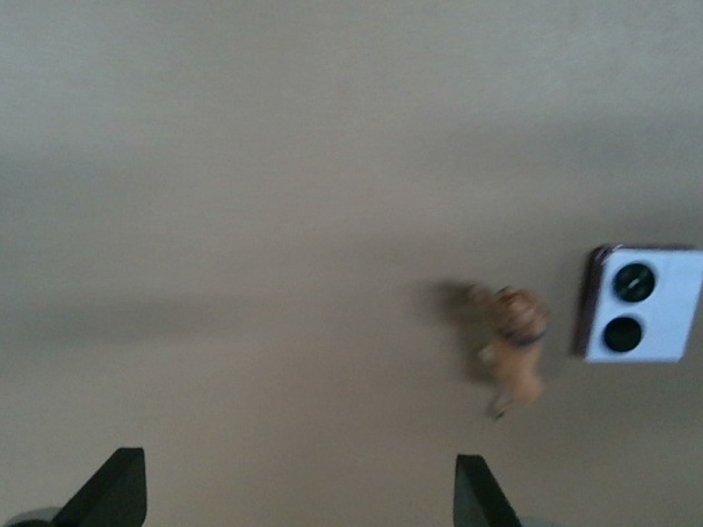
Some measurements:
Query: In a mirror-image copy of the picture, is the lion at pixel (513, 341) farther left than the phone at pixel (645, 303)?
Result: no
Query: Poking the lion at pixel (513, 341) so it drifts toward the phone at pixel (645, 303): right or left side, as the camera sees it?
Result: left
